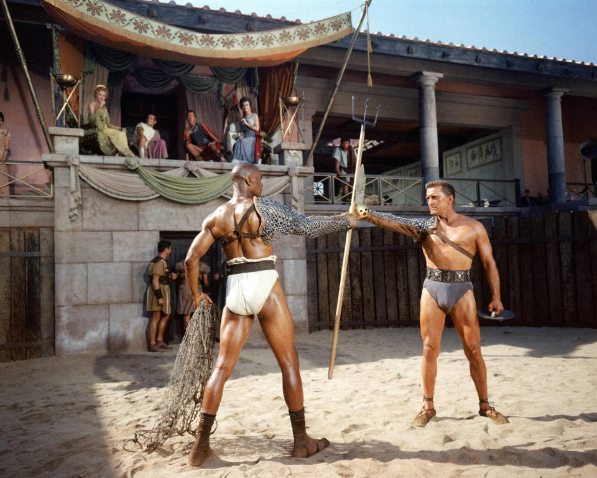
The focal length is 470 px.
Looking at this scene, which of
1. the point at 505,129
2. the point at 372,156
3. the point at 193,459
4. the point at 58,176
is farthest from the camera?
the point at 372,156

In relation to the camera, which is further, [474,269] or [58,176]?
[474,269]

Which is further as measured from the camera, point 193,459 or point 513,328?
point 513,328

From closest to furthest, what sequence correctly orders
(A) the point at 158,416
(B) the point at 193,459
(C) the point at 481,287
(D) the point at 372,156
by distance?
1. (B) the point at 193,459
2. (A) the point at 158,416
3. (C) the point at 481,287
4. (D) the point at 372,156

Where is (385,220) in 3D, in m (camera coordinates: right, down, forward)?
(0.71, -0.15, 3.87)

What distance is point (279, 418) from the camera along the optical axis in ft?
13.1

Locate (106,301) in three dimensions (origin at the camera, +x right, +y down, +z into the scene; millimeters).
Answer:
(-3024, 982, 7434)

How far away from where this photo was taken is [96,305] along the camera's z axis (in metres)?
7.38

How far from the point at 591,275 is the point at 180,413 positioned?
23.6 ft

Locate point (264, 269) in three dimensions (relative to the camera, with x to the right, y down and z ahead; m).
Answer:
(-0.24, 0.22, 3.33)

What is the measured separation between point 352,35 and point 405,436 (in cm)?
950

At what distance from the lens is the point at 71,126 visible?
26.3ft

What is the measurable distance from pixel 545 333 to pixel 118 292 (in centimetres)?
692

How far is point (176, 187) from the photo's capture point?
7809mm

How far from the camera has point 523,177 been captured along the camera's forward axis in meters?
13.7

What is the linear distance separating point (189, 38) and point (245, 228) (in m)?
5.78

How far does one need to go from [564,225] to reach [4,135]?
33.4 ft

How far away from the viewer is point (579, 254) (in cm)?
795

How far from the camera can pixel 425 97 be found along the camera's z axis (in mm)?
11562

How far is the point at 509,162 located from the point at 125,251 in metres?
11.3

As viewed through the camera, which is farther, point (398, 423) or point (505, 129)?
point (505, 129)

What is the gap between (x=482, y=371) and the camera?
3771 mm

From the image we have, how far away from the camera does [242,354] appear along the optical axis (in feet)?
23.2
